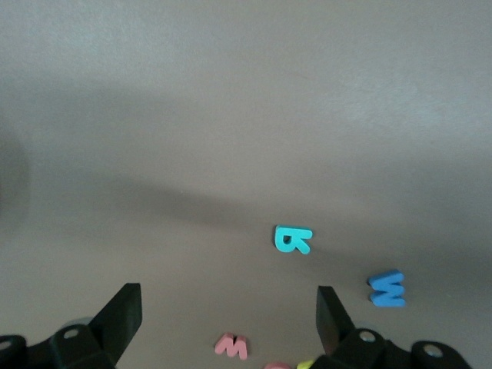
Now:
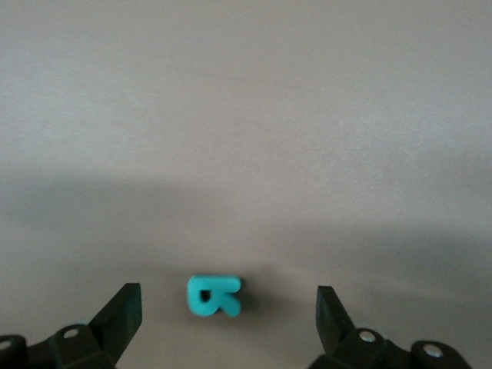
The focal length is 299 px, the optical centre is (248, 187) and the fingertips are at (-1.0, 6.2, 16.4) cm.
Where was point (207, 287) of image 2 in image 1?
[289, 233]
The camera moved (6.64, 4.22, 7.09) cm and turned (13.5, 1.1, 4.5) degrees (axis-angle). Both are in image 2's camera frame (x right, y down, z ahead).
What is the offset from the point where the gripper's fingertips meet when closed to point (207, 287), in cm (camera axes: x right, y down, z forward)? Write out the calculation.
Match in image 1: (289, 233)
Lens distortion: small
Without the rotation = (289, 233) rotated by (-13.5, -1.1, -4.5) degrees = (292, 306)
Shift in x = 292 - 207 = 85 px
Pixels from centre = 292 - 248 = 44 px
Depth = (focal length * move right - pixels from centre * move ahead) / shift = (299 * 6.64 - 44 * 7.09) / 85 = (1985.36 - 311.96) / 85 = 1673.4 / 85 = 19.7 cm
Right of the camera = (x - centre x) * depth / focal length = (207 - 248) * 19.7 / 299 = -2.7 cm
Down from the camera = (y - centre y) * depth / focal length = (287 - 187) * 19.7 / 299 = 6.6 cm
Offset = (right, down, depth) - fingertips = (-2.7, 6.6, 19.7) - (-1.0, 6.2, 16.4) = (-1.7, 0.4, 3.3) cm
Would closing now pinch that exact spot? no
